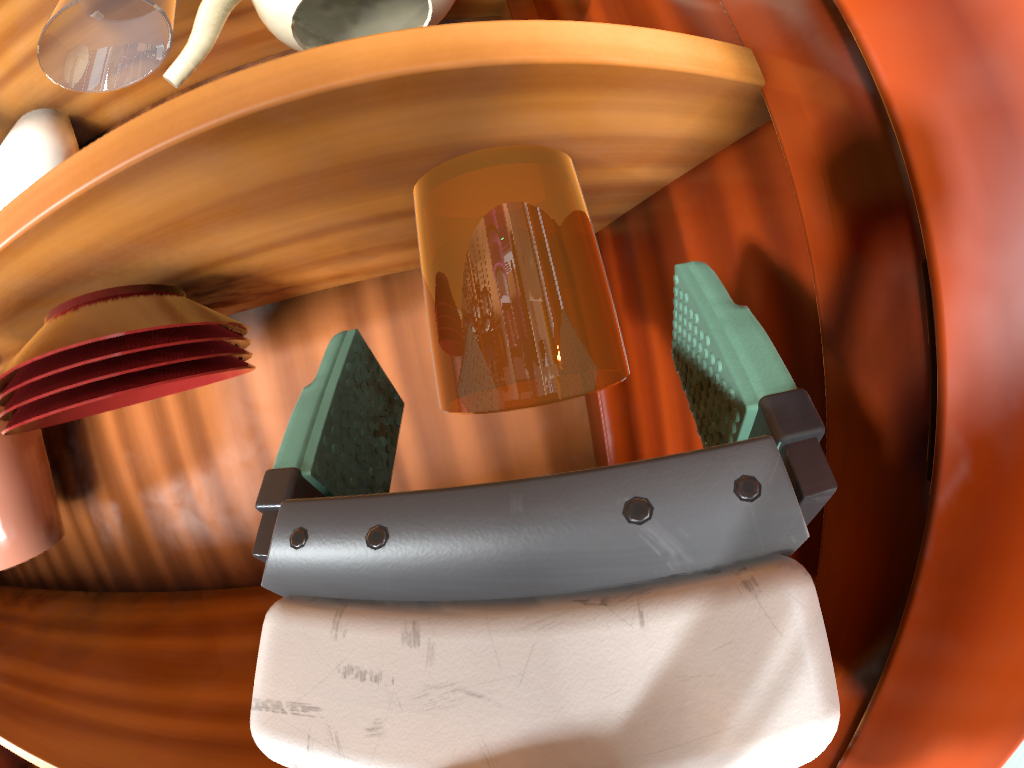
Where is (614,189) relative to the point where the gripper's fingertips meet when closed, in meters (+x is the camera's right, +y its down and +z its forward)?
(0.051, -0.090, 0.074)

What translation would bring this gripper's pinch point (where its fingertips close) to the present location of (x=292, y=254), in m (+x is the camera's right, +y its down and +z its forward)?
(-0.120, -0.056, 0.068)

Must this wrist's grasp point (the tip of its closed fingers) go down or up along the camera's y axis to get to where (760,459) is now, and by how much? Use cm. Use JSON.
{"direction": "down", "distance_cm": 2.5}

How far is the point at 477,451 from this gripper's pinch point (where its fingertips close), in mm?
232

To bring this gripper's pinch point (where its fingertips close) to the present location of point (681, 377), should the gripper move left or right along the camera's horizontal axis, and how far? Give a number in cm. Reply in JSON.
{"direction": "right", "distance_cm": 5.0}

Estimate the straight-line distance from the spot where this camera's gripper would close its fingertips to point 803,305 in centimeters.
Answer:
11.2

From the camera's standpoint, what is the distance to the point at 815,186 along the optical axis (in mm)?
93

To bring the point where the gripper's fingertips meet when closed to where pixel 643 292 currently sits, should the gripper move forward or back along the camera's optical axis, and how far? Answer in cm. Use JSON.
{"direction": "forward", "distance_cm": 13.8}

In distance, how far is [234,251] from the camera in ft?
0.537

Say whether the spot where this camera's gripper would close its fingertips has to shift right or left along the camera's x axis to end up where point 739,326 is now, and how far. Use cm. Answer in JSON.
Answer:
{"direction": "right", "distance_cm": 4.9}

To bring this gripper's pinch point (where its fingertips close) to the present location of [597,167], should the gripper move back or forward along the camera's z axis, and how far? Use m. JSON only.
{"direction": "forward", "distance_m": 0.038}

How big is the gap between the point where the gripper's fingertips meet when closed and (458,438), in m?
0.228

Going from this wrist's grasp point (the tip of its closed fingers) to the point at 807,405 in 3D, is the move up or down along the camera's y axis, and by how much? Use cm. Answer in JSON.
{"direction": "down", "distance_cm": 1.7}

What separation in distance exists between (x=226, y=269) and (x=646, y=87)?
21.0 cm

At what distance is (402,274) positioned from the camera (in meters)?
0.327

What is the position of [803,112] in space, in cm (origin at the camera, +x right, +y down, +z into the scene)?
(8.5, -7.9, 8.6)

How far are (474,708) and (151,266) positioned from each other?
20.6 centimetres

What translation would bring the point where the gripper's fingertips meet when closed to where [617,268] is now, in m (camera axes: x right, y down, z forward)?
(0.074, -0.071, 0.168)

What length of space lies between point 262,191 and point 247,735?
0.885ft

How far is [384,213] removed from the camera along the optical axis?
178 mm
